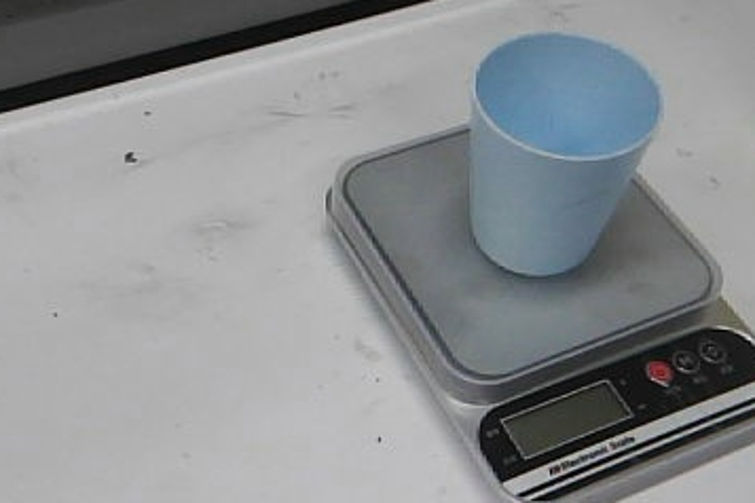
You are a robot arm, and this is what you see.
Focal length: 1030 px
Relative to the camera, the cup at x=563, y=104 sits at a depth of 17.7 inches.
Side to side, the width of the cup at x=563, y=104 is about 2.7 inches.
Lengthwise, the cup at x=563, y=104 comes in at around 3.9 inches.
